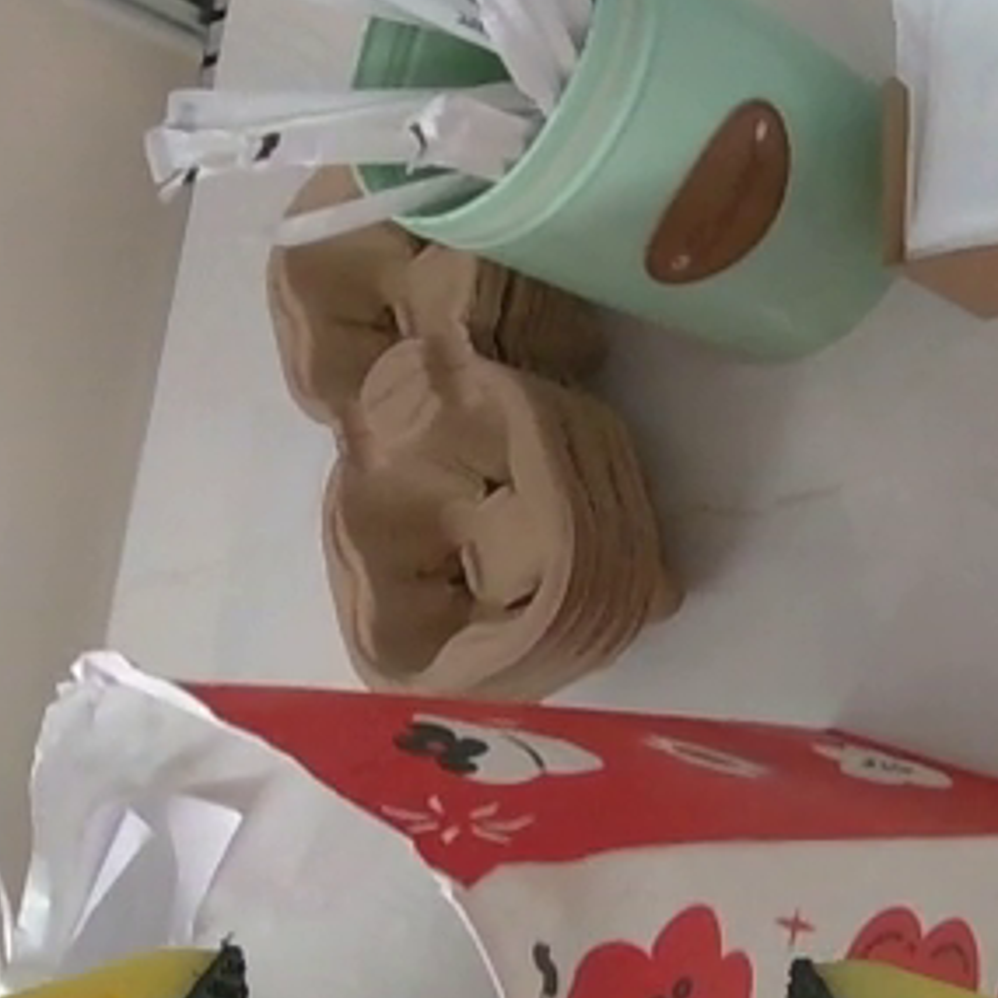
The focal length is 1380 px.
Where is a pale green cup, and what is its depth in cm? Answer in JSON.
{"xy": [688, 54], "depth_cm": 36.6}
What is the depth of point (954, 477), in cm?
42.3
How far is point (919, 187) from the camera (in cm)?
39.1
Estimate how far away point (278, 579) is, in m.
0.676
